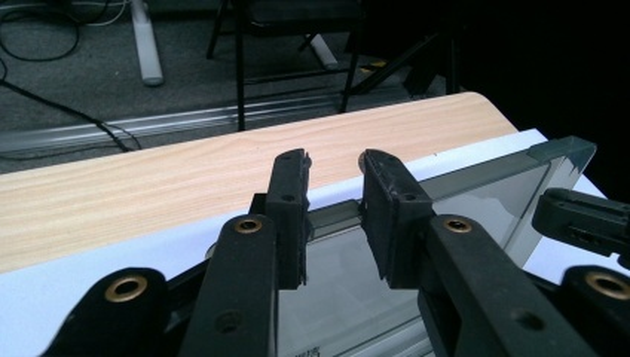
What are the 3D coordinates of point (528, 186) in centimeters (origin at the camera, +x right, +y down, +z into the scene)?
(12.0, 0.5, 18.0)

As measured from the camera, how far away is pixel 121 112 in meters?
1.098

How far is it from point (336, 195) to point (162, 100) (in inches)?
42.46

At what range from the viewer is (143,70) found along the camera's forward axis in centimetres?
118.0

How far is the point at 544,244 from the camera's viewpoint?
1.074ft

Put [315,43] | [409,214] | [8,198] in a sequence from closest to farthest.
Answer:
[409,214] < [8,198] < [315,43]

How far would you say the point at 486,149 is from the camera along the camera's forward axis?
38.7 cm

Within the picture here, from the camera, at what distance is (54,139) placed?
983mm

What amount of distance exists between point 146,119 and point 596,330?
1241 millimetres

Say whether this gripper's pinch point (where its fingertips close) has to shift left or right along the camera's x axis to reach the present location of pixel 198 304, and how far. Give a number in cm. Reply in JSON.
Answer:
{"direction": "left", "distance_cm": 2.4}

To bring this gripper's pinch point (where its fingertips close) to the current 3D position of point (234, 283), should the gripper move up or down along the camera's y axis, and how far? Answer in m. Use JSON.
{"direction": "down", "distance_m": 0.023}

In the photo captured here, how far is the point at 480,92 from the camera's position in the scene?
1231 millimetres

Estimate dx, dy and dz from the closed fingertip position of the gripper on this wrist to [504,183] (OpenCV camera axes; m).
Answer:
(0.093, 0.007, 0.058)

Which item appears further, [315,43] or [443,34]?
[315,43]

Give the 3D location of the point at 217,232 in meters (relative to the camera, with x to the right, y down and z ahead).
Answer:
(-0.079, 0.044, 0.262)

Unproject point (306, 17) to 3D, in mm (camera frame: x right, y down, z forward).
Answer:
(-24, -466, 927)

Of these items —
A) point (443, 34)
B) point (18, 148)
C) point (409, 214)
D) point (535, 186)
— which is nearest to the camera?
point (409, 214)

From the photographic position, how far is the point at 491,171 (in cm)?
15.3

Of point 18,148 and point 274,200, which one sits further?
point 18,148

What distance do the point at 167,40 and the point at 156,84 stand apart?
0.282m

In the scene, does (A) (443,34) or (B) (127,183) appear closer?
(B) (127,183)

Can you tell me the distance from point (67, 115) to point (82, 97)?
90 mm

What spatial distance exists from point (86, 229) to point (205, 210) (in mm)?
94

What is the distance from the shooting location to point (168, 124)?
1112 millimetres

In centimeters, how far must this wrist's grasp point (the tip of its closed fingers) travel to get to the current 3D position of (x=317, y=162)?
24.5

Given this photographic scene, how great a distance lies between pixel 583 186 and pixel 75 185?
0.551 meters

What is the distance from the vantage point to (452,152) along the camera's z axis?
36.9 cm
